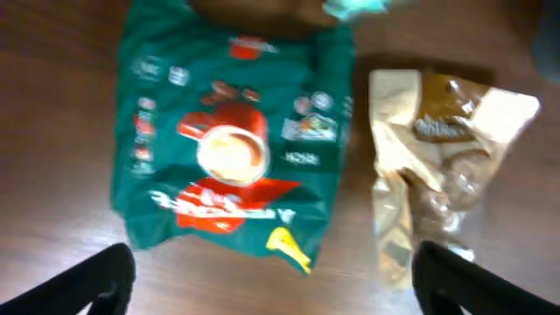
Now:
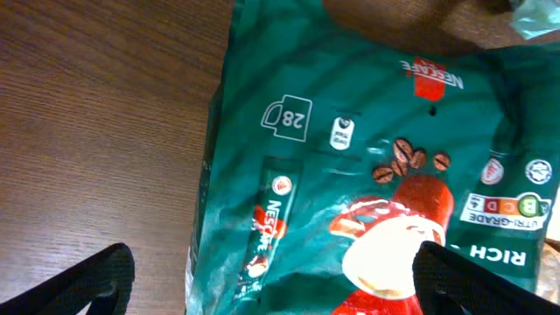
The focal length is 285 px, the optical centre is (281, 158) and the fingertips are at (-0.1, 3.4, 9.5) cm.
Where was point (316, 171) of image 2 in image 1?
[166, 97]
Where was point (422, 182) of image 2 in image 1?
[235, 105]
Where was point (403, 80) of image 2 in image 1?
[224, 48]
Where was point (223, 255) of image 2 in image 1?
[124, 147]
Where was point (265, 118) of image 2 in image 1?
[135, 68]
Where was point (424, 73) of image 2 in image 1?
[242, 44]
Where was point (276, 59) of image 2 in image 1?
[140, 39]
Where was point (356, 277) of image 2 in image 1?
[207, 167]
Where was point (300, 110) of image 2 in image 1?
[154, 64]
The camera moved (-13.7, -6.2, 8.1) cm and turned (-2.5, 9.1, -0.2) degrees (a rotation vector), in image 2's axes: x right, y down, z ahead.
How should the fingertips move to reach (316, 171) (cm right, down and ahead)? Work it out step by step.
Match in image 1: (166, 97)
Lens distortion: small
Without the rotation = (166, 97) rotated by (2.5, -9.1, 0.2) degrees = (108, 78)
Disparity in x = 108 - 316 = -208 px
Pixels from centre = 108 - 281 = -173 px
Depth = (focal length × move right - pixels from centre × move ahead) / disparity = (285 × (-13.7) - (-173) × 8.1) / (-208) = (-3904.5 - (-1401.3)) / (-208) = -2503.2 / (-208) = 12.0 cm
Right of the camera = (x - centre x) × depth / focal length = (316 - 281) × 12.0 / 285 = 1.5 cm
Down from the camera = (y - centre y) × depth / focal length = (171 - 158) × 12.0 / 285 = 0.5 cm
Offset = (right, down, depth) - fingertips = (1.5, 0.5, 12.0) - (-0.1, 3.4, 9.5) = (1.6, -2.9, 2.5) cm
Between the fingers? no
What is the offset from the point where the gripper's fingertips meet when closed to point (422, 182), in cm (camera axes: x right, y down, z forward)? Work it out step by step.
Match in image 1: (235, 105)
Lens distortion: small
Without the rotation = (235, 105) rotated by (2.5, -9.1, 0.2) degrees = (186, 89)
Disparity in x = 186 - 422 = -236 px
Pixels from centre = 186 - 281 = -95 px
Depth = (focal length × move right - pixels from centre × move ahead) / disparity = (285 × (-13.7) - (-95) × 8.1) / (-236) = (-3904.5 - (-769.5)) / (-236) = -3135 / (-236) = 13.3 cm
Right of the camera = (x - centre x) × depth / focal length = (422 - 281) × 13.3 / 285 = 6.6 cm
Down from the camera = (y - centre y) × depth / focal length = (182 - 158) × 13.3 / 285 = 1.1 cm
Offset = (right, down, depth) - fingertips = (6.6, 1.1, 13.3) - (-0.1, 3.4, 9.5) = (6.7, -2.3, 3.8) cm
Between the fingers? no
